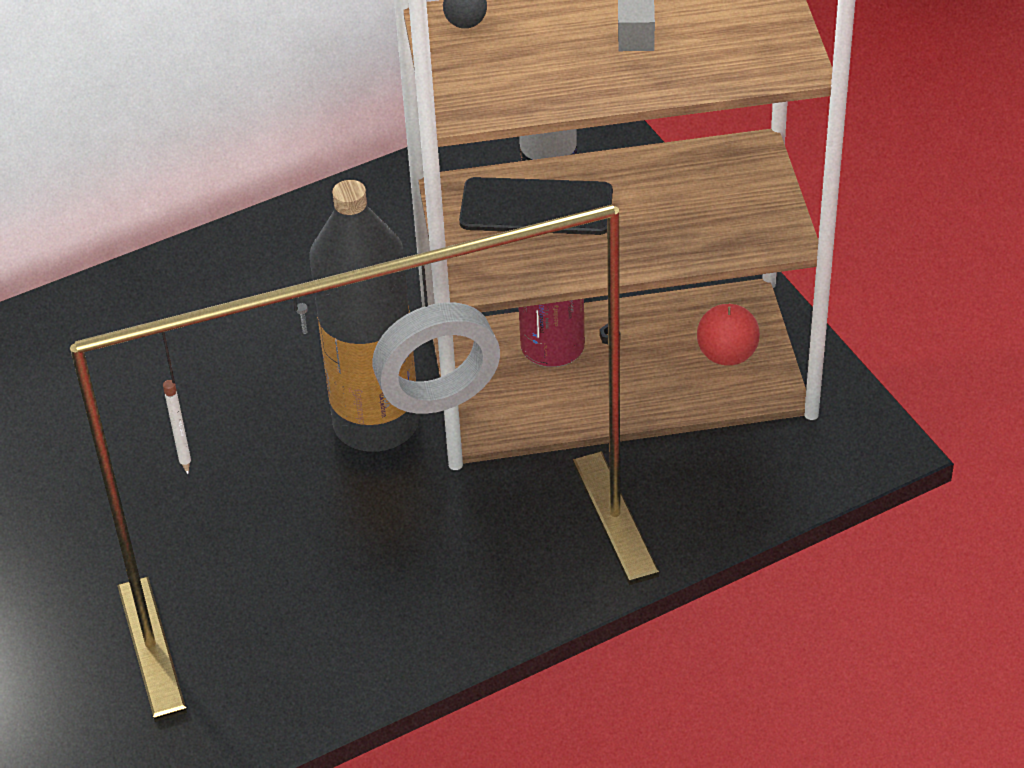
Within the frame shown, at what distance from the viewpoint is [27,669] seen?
7.127ft

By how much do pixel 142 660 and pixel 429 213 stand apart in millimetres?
494

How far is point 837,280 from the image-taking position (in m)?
3.43

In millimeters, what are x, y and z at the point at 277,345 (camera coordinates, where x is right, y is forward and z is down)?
(-244, 2444, -40)

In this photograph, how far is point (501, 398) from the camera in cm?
236.8

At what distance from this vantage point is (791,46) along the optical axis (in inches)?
81.80

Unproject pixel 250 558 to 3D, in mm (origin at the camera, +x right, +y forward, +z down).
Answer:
(-251, 2252, 167)

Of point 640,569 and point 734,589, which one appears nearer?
point 640,569

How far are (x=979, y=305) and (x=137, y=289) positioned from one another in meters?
1.39

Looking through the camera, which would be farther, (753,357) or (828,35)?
(828,35)

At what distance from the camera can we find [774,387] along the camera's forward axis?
7.758ft

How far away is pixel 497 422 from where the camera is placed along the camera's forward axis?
7.697 feet

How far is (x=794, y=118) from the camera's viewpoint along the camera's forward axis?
3.68m

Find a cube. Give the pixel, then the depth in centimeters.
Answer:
(636, 25), 206.0 centimeters

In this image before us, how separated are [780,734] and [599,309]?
720 millimetres

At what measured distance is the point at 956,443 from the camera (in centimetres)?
320.8

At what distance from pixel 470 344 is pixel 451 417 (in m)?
0.18

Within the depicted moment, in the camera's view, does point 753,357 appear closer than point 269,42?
Yes
